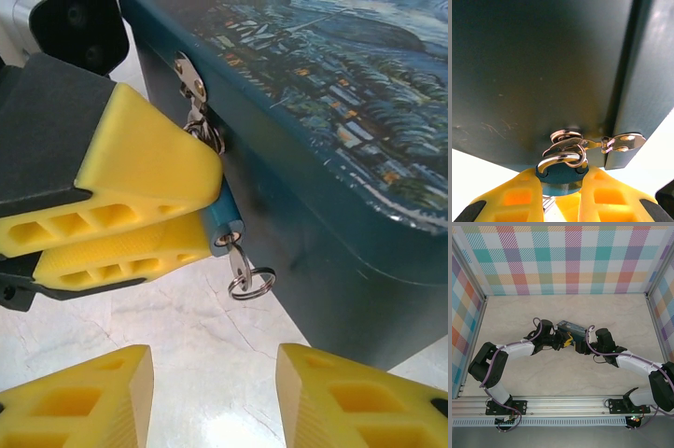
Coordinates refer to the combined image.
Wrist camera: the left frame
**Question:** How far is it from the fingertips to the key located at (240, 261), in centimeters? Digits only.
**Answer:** 3.2

